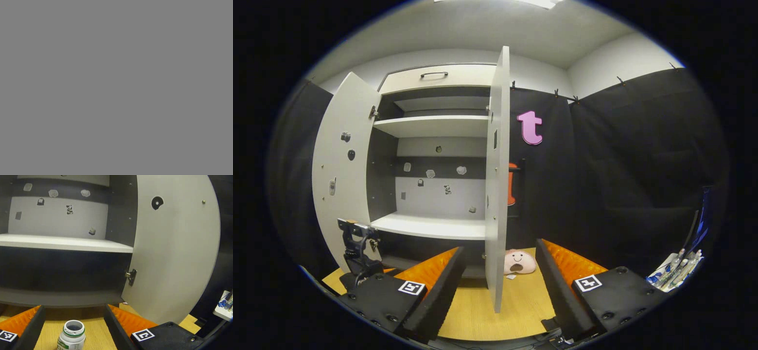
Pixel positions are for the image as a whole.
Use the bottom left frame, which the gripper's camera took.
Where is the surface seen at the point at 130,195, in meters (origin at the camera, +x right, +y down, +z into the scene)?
(0.072, -0.269, 0.385)

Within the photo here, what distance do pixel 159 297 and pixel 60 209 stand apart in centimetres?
55.4

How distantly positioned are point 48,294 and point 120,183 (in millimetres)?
582

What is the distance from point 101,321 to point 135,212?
0.468 meters

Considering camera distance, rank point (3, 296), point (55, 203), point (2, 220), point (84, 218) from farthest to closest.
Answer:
point (84, 218), point (55, 203), point (2, 220), point (3, 296)

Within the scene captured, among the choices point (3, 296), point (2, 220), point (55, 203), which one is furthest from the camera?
point (55, 203)

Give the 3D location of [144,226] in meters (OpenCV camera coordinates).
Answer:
(0.087, -0.113, 0.337)

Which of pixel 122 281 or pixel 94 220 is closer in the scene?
pixel 122 281

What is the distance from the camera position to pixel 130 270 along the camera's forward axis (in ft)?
1.311

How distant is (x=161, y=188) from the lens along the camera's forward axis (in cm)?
24.6

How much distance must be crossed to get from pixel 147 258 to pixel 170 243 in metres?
0.091

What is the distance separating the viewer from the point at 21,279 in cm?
35.5

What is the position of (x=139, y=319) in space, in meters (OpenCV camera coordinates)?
(0.032, 0.072, 0.123)

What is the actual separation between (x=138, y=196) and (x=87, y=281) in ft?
1.372

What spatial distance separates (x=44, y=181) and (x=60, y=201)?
14.9 cm

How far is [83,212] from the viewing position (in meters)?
0.526

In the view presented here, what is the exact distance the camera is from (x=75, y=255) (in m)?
0.565

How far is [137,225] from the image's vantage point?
36.5 cm

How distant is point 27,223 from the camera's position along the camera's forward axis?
16.18 inches

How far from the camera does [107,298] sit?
0.407 metres

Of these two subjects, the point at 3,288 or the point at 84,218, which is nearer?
the point at 3,288

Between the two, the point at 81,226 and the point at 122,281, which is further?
the point at 81,226

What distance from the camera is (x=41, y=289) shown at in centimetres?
35.0
